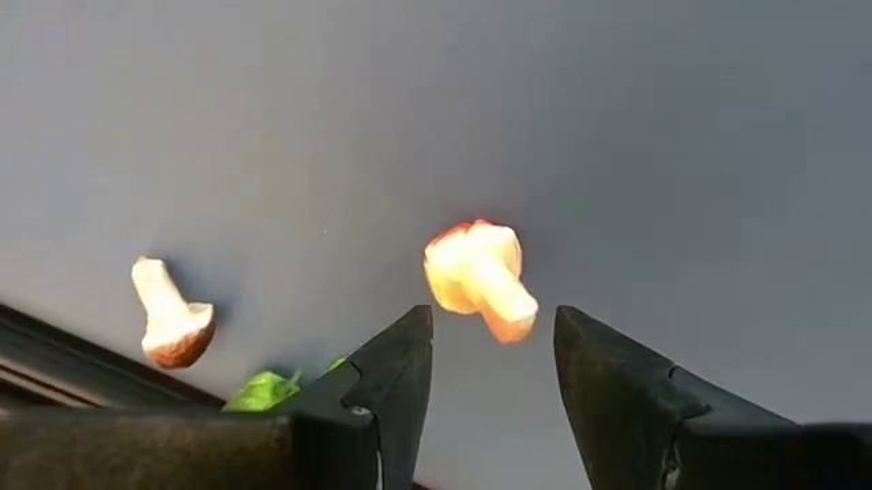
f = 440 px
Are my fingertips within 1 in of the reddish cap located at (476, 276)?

Yes.

